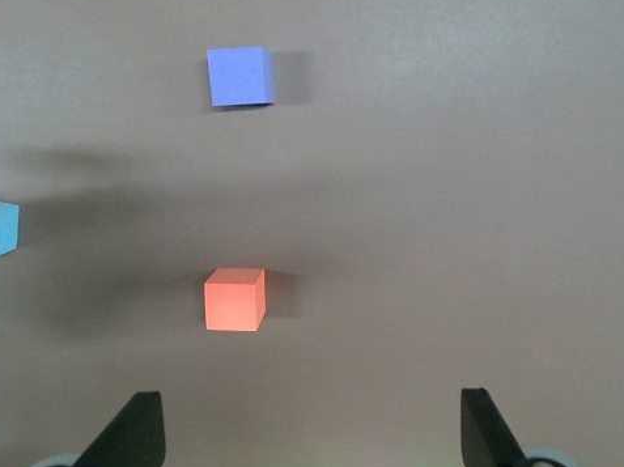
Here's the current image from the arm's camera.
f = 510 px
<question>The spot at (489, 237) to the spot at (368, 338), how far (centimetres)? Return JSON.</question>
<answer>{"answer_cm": 20.8}</answer>
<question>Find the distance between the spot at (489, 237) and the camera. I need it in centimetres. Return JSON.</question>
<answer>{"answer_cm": 62.4}</answer>
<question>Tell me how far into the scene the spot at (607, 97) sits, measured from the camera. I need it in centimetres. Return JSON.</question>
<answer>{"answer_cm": 56.3}</answer>
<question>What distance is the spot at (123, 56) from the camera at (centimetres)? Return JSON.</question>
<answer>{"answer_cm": 61.1}</answer>
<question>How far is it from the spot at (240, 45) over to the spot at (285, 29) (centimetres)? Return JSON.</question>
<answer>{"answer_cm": 5.7}</answer>
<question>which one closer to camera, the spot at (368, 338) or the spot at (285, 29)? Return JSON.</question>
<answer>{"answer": "spot at (285, 29)"}</answer>
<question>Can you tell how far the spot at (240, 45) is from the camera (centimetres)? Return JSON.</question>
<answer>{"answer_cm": 59.3}</answer>
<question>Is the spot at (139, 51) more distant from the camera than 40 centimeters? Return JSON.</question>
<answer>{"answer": true}</answer>
